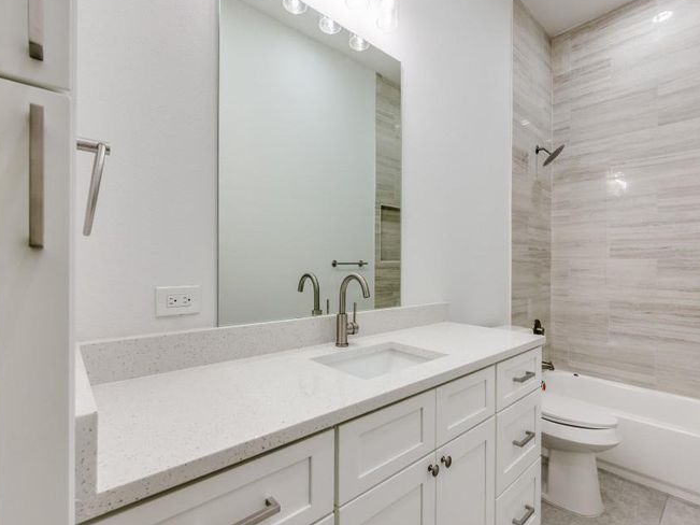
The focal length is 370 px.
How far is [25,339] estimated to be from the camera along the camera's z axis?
409mm

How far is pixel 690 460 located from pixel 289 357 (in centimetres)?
217

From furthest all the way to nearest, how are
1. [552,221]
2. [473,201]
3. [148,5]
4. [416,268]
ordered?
1. [552,221]
2. [473,201]
3. [416,268]
4. [148,5]

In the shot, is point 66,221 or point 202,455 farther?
point 202,455

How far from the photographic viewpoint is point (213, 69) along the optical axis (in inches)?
45.8

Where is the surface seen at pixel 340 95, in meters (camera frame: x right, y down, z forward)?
(-0.04, -0.68, 1.53)

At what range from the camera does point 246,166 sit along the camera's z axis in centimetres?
123

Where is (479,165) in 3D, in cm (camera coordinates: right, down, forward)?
(78, -58, 219)

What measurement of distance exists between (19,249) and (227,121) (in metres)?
0.89

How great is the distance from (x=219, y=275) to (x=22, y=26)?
80 cm

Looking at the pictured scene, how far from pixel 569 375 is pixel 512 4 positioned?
2.60 m

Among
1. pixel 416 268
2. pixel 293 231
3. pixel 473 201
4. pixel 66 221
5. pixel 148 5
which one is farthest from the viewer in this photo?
pixel 473 201

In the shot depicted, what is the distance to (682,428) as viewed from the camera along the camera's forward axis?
6.67 feet

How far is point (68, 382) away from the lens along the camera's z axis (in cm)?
43

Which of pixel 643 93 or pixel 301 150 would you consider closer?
pixel 301 150

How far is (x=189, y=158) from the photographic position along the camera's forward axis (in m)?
1.11

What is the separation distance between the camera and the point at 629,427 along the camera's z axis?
79.7 inches

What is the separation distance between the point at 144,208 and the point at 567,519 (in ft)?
7.39

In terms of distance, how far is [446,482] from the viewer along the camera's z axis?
3.37 feet

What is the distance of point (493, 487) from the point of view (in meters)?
1.21

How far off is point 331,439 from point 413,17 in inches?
74.1

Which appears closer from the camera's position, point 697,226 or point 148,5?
point 148,5

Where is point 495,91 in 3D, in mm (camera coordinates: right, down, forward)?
(919, -1069, 2310)
